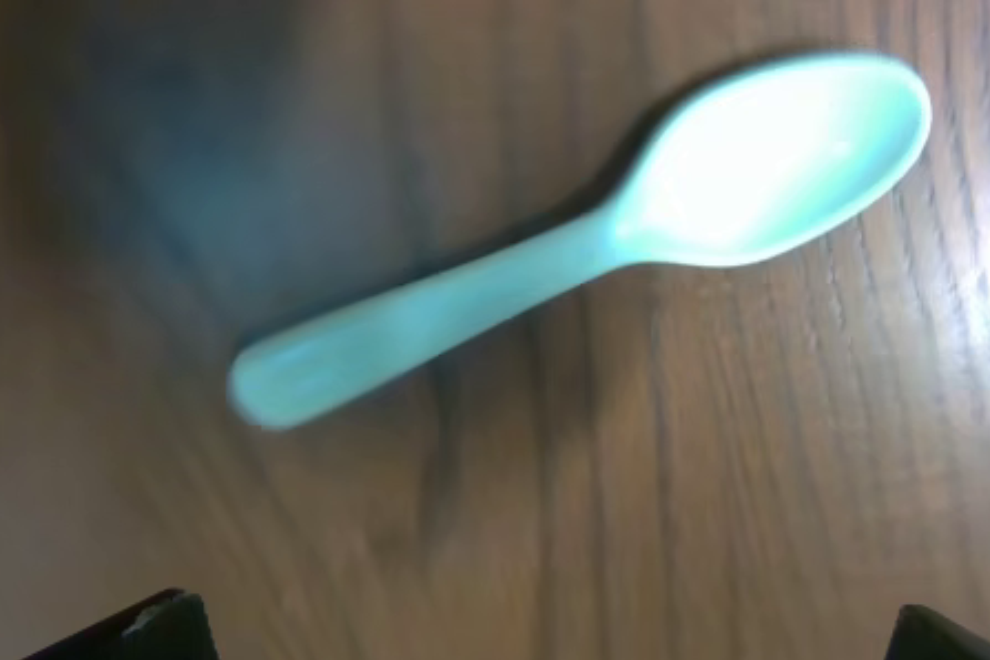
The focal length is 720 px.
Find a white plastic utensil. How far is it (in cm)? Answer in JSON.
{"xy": [793, 140], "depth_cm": 13.2}
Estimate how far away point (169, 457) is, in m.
0.200
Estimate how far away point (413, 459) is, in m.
0.184
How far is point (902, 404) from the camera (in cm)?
15.4
